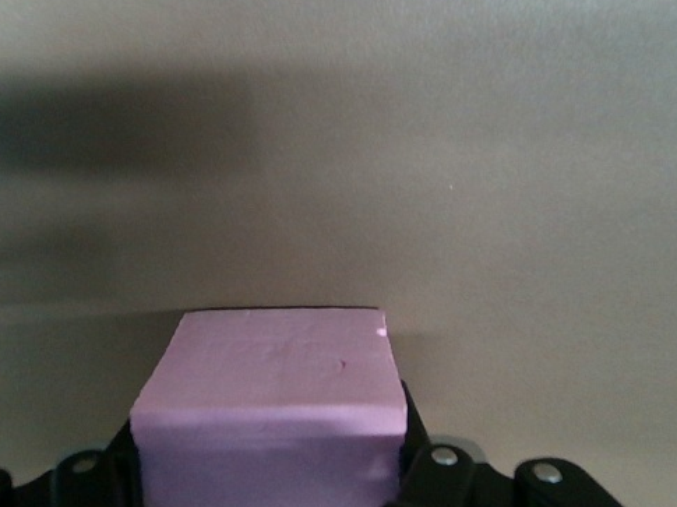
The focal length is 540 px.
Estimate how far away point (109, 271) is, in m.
0.167
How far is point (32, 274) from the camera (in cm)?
16.8
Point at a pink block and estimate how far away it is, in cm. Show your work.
Location: (267, 418)
Edge pixels: (131, 423), (405, 423)
Size in pixels = 405 − 131 = 274 px
Physical size ≈ 6.0 cm
Distance = focal length × physical size ÷ size in pixels = 540 × 6.0 ÷ 274 = 11.8 cm
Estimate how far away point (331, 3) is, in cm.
14.1
